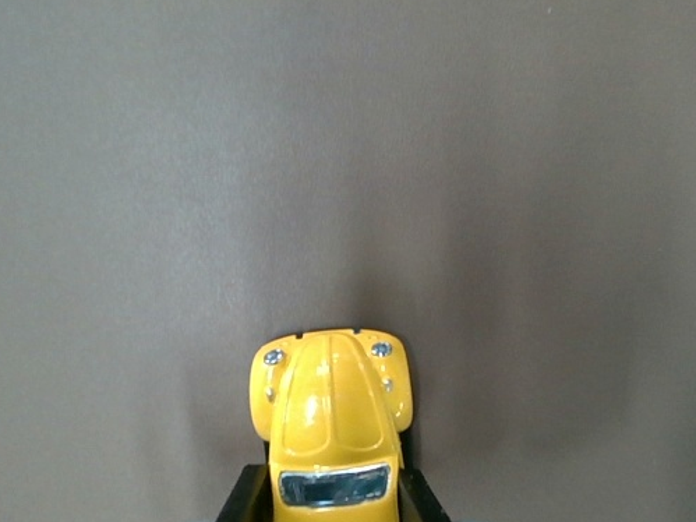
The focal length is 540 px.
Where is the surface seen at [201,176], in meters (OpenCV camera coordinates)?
(-0.044, -0.025, 0.167)

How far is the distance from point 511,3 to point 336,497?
150mm

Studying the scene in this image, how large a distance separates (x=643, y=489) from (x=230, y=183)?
167 mm

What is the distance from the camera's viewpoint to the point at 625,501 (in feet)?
0.564

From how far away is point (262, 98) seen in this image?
0.546ft

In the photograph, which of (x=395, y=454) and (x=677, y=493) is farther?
(x=677, y=493)

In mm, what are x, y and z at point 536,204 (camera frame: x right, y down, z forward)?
(59, -18, 167)

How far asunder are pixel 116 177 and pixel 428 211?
9.6cm

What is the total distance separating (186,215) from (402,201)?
0.217 feet

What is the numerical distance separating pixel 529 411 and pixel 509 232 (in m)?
0.058

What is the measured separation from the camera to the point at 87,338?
0.170 metres

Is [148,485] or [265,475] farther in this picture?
[148,485]

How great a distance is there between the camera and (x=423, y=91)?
166mm

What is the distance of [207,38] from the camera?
166 mm

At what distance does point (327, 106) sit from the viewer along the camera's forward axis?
6.55 inches

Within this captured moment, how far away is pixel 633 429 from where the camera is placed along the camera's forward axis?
0.171 metres

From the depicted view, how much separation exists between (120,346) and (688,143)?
189 millimetres

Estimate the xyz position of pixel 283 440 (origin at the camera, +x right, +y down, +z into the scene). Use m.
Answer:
(-0.016, 0.046, 0.136)

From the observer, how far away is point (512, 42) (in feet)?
0.544

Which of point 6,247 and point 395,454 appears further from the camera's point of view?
point 6,247

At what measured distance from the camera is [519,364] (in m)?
0.169
